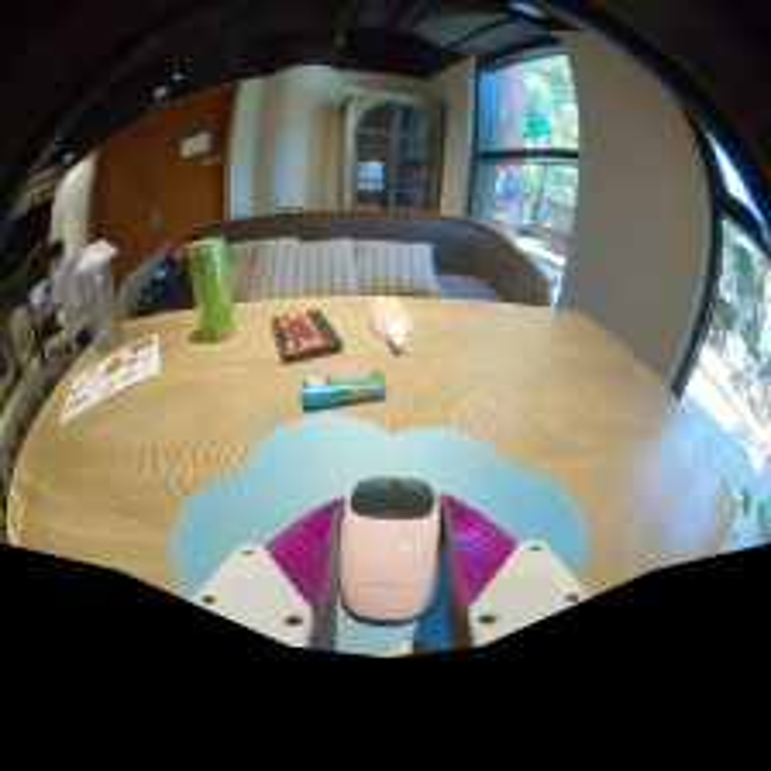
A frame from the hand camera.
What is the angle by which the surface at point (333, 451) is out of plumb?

89 deg

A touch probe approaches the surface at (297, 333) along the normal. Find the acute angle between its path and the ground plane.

89 deg

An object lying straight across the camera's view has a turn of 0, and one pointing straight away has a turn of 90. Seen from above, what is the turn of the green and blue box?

17 deg

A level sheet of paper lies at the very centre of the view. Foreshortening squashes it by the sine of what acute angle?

36 deg

